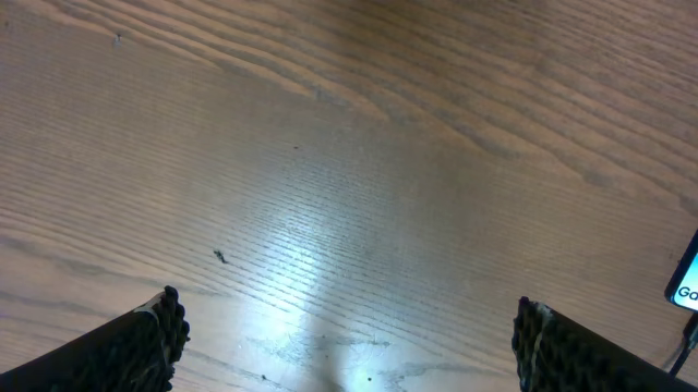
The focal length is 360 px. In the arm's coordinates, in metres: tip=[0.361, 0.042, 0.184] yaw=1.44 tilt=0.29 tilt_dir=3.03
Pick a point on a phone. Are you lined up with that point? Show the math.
Phone: at (682, 289)
Going straight down, the gripper lands at: (351, 198)
Offset right in the image: about 0.274 m
Offset up in the image: about -0.071 m
Image right, in the arm's axes = (cos(yaw), sin(yaw)) = (cos(1.44), sin(1.44)) = (0.130, 0.991)
Image up, in the arm's axes = (-sin(yaw), cos(yaw)) = (-0.991, 0.130)
Move = offset right * image right + offset up * image up = 0.274 * (0.130, 0.991) + (-0.071) * (-0.991, 0.130) = (0.106, 0.262) m
Target = tip + move = (0.361, 0.042) + (0.106, 0.262) = (0.467, 0.304) m
Length of the move = sqrt(0.106^2 + 0.262^2) = 0.283 m
Lined up (within 0.02 m)? 0.283 >= 0.02, so no
